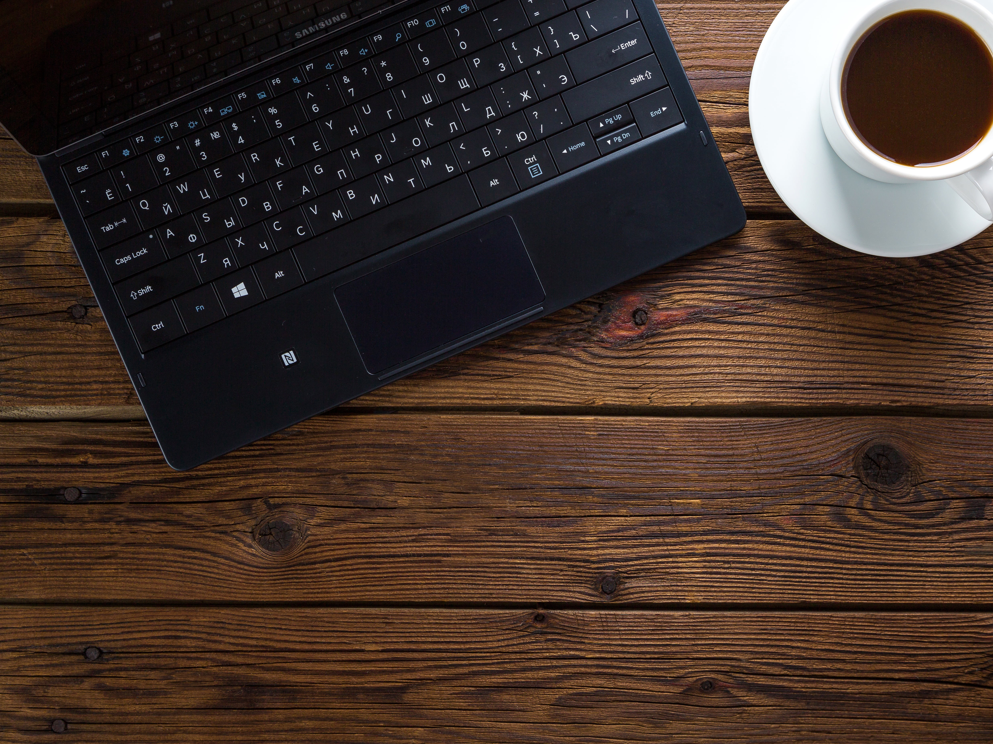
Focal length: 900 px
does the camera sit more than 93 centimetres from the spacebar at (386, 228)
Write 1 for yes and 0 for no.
0
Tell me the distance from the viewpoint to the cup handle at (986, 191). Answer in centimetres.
about 39.0 centimetres
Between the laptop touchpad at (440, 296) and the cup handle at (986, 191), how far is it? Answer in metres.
about 0.254 metres
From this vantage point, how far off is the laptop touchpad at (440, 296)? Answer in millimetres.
about 443 millimetres
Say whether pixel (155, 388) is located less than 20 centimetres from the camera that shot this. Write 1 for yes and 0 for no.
0
